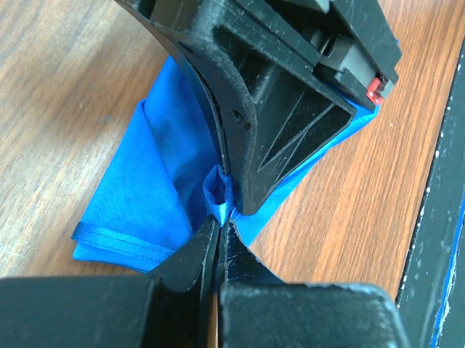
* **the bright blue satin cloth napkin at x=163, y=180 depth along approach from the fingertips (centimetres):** 2.1
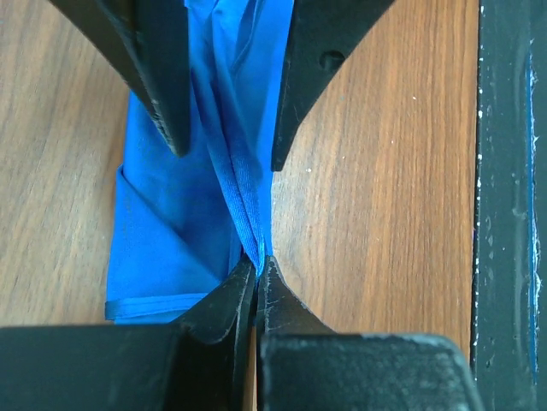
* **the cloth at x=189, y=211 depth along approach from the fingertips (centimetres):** 4.5
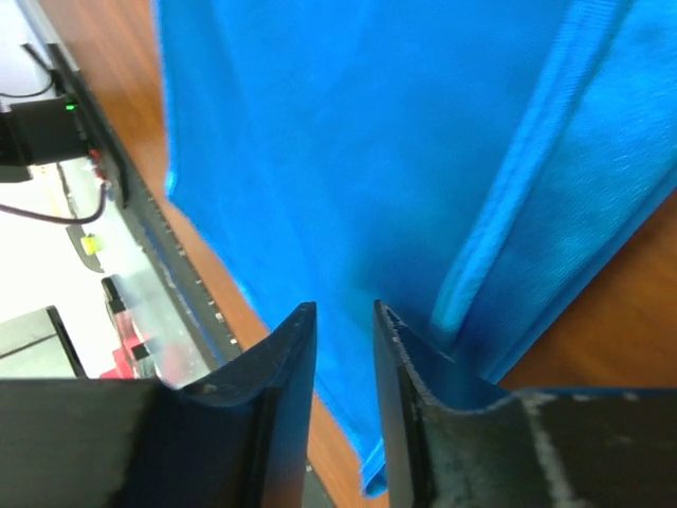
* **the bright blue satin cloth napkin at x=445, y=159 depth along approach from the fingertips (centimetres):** 0.8
